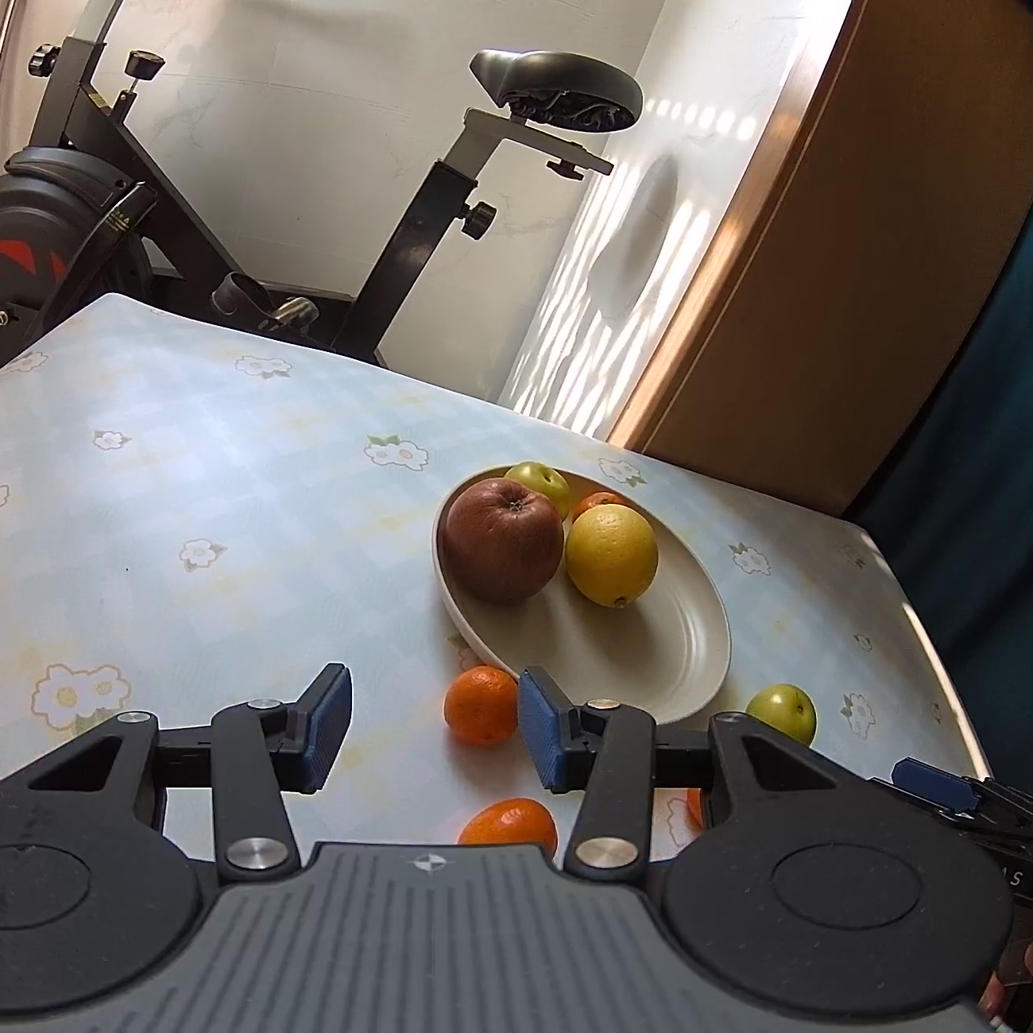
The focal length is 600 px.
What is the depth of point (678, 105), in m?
0.585
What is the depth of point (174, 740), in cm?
9.2
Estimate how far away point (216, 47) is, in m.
0.725
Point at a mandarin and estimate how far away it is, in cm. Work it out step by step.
Pixel: (481, 706)
Endpoints: (480, 664), (480, 748)
Size in pixels = 748 - 664 = 84 px
Physical size ≈ 3.8 cm
Depth = focal length × physical size / size in pixels = 600 × 3.8 / 84 = 27.1 cm
